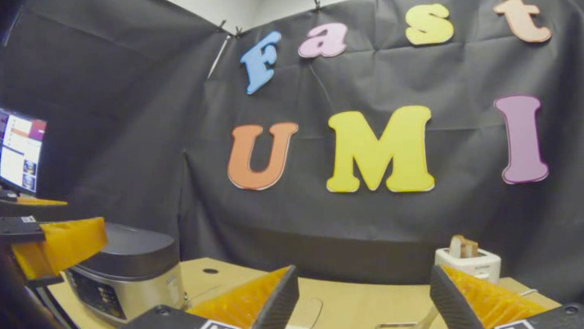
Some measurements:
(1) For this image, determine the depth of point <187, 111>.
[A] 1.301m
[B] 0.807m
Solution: [A] 1.301m
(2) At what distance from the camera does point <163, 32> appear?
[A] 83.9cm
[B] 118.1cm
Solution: [B] 118.1cm
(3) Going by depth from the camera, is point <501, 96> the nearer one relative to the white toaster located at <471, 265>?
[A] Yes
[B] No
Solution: [B] No
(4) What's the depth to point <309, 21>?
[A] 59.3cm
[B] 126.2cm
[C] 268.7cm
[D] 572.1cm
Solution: [B] 126.2cm
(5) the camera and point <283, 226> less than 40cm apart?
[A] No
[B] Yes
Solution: [A] No
